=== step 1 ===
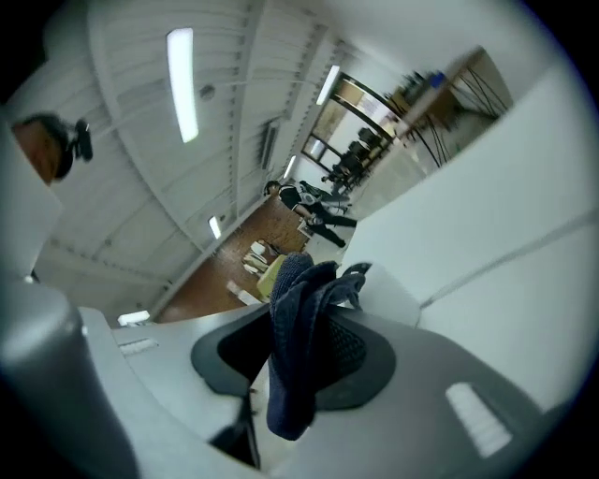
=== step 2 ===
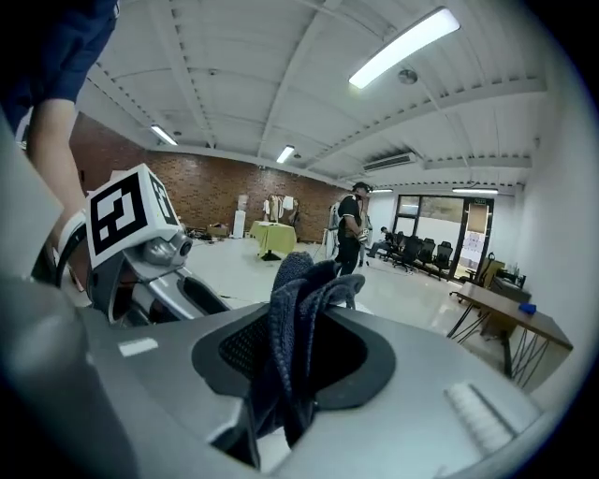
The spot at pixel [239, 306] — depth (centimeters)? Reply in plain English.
From where the picture was taken, the spot at pixel [239, 306] is about 131 cm away.
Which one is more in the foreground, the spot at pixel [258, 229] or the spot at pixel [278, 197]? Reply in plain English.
Looking at the spot at pixel [258, 229] and the spot at pixel [278, 197], what sits nearer the lens is the spot at pixel [258, 229].
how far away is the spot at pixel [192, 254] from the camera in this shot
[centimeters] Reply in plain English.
The z-distance from the camera to the spot at pixel [192, 254] is 230 cm.
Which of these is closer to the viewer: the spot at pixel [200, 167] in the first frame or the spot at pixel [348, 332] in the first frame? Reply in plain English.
Between the spot at pixel [200, 167] in the first frame and the spot at pixel [348, 332] in the first frame, the one that comes first in depth is the spot at pixel [348, 332] in the first frame.
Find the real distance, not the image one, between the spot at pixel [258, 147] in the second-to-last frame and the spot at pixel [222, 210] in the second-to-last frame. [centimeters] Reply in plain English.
The straight-line distance between the spot at pixel [258, 147] in the second-to-last frame and the spot at pixel [222, 210] in the second-to-last frame is 210 cm.
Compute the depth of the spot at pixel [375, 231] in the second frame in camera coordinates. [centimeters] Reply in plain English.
The z-distance from the camera to the spot at pixel [375, 231] in the second frame is 534 cm.
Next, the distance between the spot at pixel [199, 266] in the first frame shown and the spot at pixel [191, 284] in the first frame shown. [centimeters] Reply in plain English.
In the real scene, the spot at pixel [199, 266] in the first frame shown and the spot at pixel [191, 284] in the first frame shown are separated by 65 cm, point to point.
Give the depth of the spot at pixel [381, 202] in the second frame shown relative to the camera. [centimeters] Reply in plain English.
The picture puts the spot at pixel [381, 202] in the second frame shown at a depth of 513 cm.
